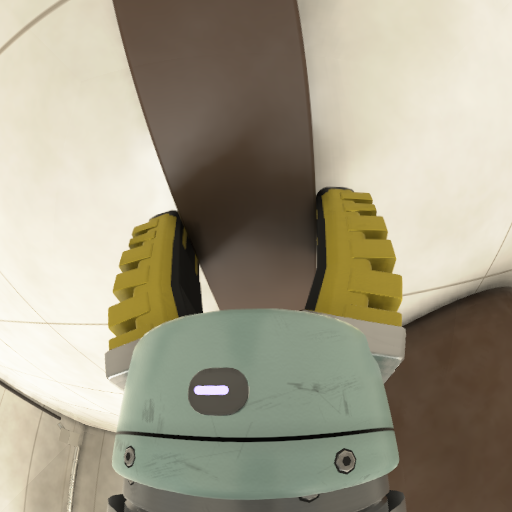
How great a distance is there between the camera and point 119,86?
112 millimetres

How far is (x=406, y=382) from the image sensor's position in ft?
0.769

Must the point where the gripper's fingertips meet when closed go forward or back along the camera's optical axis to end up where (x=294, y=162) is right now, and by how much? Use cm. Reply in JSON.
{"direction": "back", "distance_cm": 2.5}

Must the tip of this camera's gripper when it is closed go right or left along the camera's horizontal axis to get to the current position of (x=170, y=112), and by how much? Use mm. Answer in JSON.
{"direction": "left", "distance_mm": 28}

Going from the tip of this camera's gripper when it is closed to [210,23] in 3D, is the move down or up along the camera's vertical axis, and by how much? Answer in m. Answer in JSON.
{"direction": "up", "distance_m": 0.065}

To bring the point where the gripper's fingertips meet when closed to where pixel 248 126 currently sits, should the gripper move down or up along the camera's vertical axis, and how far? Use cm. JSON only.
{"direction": "up", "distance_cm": 3.7}

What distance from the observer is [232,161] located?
0.303 feet

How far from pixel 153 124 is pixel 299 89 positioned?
0.053 meters

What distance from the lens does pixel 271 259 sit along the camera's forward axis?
0.127 m

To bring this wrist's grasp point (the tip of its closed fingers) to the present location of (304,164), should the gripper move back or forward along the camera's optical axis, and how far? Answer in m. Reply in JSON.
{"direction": "back", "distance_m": 0.024}

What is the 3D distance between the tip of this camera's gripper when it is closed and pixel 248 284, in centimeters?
3.2

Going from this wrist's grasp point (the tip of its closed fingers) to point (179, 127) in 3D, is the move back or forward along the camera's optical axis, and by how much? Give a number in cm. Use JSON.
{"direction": "back", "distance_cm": 3.6}

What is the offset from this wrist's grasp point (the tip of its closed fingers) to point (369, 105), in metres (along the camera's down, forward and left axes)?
(-0.079, 0.005, -0.068)

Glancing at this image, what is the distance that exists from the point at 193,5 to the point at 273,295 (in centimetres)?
14.2

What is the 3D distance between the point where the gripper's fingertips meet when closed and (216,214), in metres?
0.020

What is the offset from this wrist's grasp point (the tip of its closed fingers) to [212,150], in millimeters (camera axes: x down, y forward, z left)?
(-30, -29, 14)

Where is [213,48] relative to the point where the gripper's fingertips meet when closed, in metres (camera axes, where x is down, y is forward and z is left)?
(-0.058, -0.054, 0.012)

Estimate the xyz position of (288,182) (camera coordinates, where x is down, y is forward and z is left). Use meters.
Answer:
(-0.029, 0.099, -0.013)

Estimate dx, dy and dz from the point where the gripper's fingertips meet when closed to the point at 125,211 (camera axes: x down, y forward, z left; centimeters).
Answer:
(-2.4, 5.2, 9.4)
